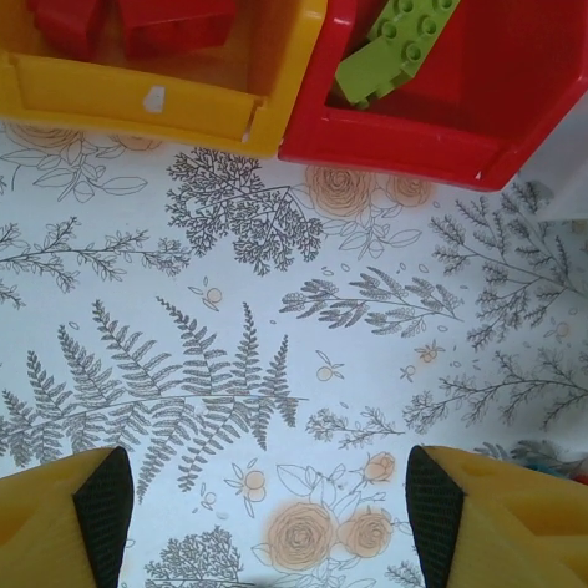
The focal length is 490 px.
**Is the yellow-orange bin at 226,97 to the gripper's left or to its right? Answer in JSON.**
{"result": "left"}

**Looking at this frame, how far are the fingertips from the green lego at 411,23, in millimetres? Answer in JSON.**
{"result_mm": 234}

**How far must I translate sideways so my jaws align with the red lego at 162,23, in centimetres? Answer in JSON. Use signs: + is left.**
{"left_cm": 4.3}

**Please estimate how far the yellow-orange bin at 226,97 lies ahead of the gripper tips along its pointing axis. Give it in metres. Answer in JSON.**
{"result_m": 0.141}

